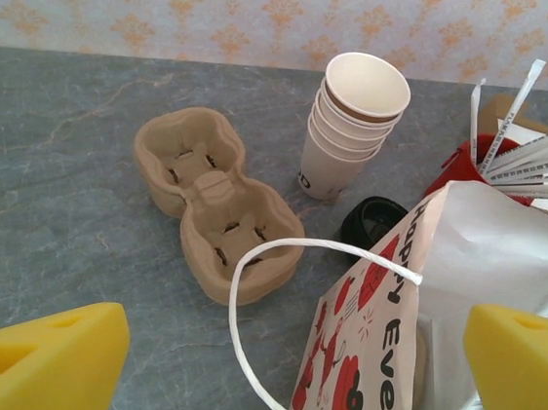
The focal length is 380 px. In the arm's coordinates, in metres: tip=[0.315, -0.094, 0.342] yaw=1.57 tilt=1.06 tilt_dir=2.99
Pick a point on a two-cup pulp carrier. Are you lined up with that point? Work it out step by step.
Two-cup pulp carrier: pixel (213, 199)
Spot straight below the gripper: (213, 403)
Gap right in the image: about -0.024 m
Gap up in the image: about 0.170 m
Image right, in the arm's axes = (cos(yaw), sin(yaw)) = (cos(1.57), sin(1.57)) = (0.001, 1.000)
Image up, in the arm's axes = (-sin(yaw), cos(yaw)) = (-1.000, 0.001)
Move = gap right * image right + gap up * image up = -0.024 * (0.001, 1.000) + 0.170 * (-1.000, 0.001) = (-0.170, -0.024) m
Target = tip + move = (0.315, -0.094) + (-0.170, -0.024) = (0.145, -0.118) m
Distance to move = sqrt((-0.170)^2 + (-0.024)^2) = 0.172 m
Lined up (within 0.02 m)? 0.172 >= 0.02, so no
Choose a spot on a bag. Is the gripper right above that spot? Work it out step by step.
Bag: pixel (373, 336)
Spot straight below the gripper: (213, 403)
Gap right in the image: about 0.071 m
Gap up in the image: about 0.020 m
Image right, in the arm's axes = (cos(yaw), sin(yaw)) = (cos(1.57), sin(1.57)) = (0.001, 1.000)
Image up, in the arm's axes = (-sin(yaw), cos(yaw)) = (-1.000, 0.001)
Move = gap right * image right + gap up * image up = 0.071 * (0.001, 1.000) + 0.020 * (-1.000, 0.001) = (-0.020, 0.071) m
Target = tip + move = (0.315, -0.094) + (-0.020, 0.071) = (0.295, -0.023) m
Distance to move = sqrt((-0.020)^2 + 0.071^2) = 0.074 m
Lined up (within 0.02 m)? 0.074 >= 0.02, so no
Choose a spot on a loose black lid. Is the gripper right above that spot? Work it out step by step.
Loose black lid: pixel (373, 221)
Spot straight below the gripper: (213, 403)
Gap right in the image: about 0.166 m
Gap up in the image: about 0.188 m
Image right, in the arm's axes = (cos(yaw), sin(yaw)) = (cos(1.57), sin(1.57)) = (0.001, 1.000)
Image up, in the arm's axes = (-sin(yaw), cos(yaw)) = (-1.000, 0.001)
Move = gap right * image right + gap up * image up = 0.166 * (0.001, 1.000) + 0.188 * (-1.000, 0.001) = (-0.188, 0.166) m
Target = tip + move = (0.315, -0.094) + (-0.188, 0.166) = (0.127, 0.072) m
Distance to move = sqrt((-0.188)^2 + 0.166^2) = 0.251 m
Lined up (within 0.02 m)? 0.251 >= 0.02, so no
